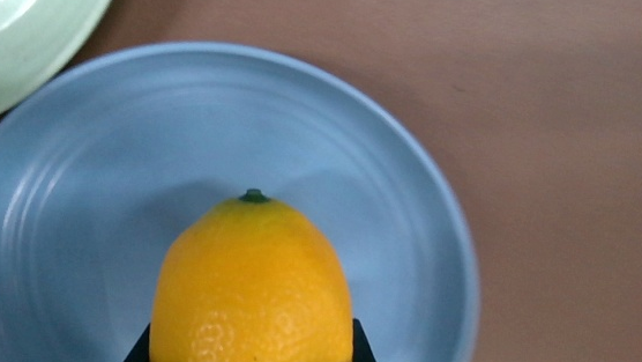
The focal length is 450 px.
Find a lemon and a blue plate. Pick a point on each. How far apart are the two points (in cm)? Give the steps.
Lemon: at (251, 330), depth ≈ 11.2 cm
Blue plate: at (76, 197), depth ≈ 17.3 cm
Offset across the image ≈ 7.8 cm
Depth offset = 17.3 − 11.2 = 6.1 cm
Straight-line distance = √(offset across the image² + depth offset²) = √(7.8² + 6.1²) = 9.9 cm
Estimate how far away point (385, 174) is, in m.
0.166
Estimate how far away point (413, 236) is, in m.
0.168
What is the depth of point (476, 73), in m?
0.166
